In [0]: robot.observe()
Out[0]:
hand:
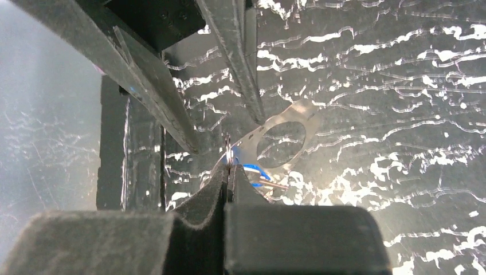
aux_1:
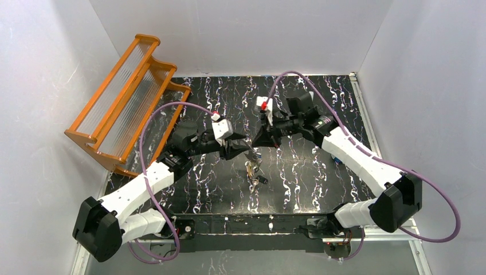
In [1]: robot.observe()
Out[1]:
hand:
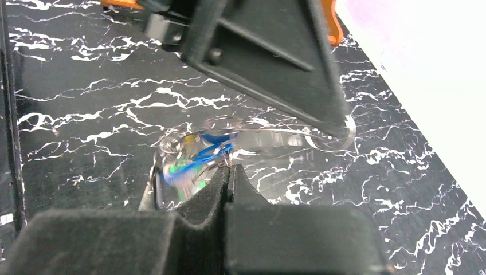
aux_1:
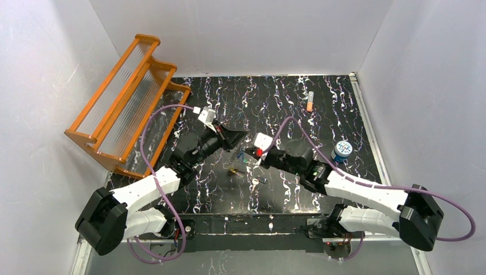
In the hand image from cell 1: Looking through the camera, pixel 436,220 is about 44.3 cm away.
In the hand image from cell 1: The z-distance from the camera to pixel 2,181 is 27.2 cm.
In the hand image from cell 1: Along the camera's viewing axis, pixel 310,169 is 40.7 cm out.
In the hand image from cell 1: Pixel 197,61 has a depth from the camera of 11.0 cm.
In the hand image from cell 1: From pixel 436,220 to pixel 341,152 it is 21.1 cm.
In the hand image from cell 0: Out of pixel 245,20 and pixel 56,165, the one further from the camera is pixel 56,165.
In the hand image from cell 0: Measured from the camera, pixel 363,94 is 36.8 cm away.
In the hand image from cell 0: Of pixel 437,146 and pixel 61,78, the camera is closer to pixel 437,146.
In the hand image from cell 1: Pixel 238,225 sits 3.3 cm from the camera.
